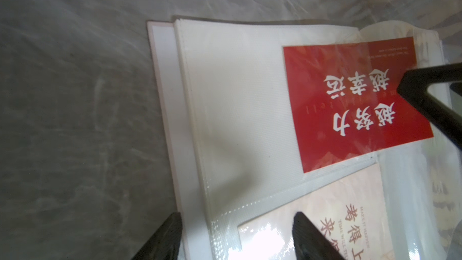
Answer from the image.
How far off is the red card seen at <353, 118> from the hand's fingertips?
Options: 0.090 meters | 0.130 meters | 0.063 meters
0.130 meters
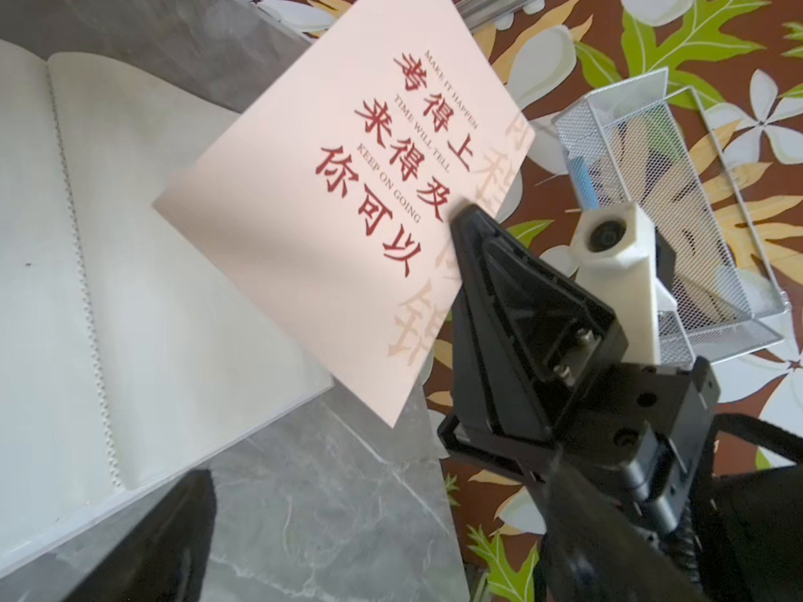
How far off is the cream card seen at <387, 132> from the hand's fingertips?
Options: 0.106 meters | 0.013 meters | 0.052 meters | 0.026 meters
0.106 meters
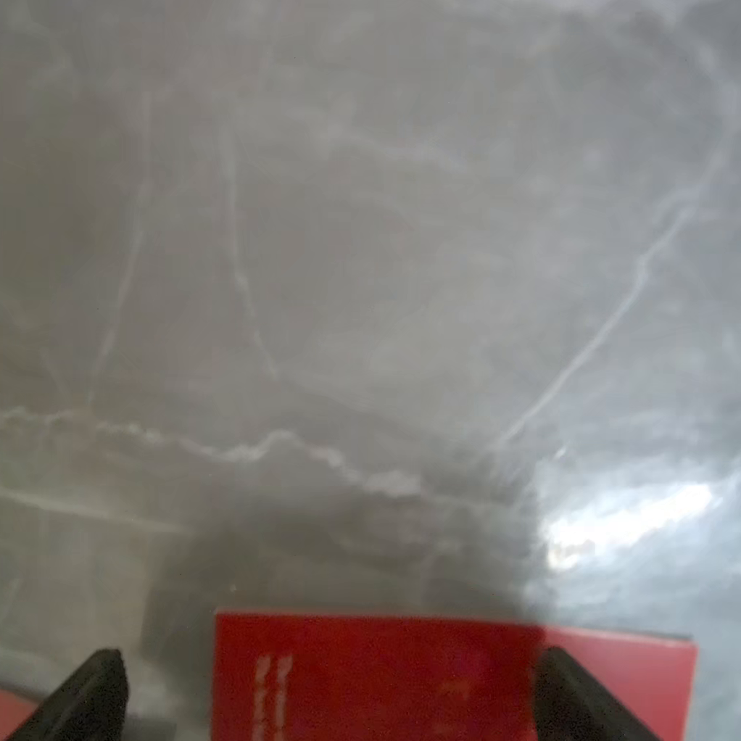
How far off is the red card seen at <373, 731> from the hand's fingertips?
0.018 meters.
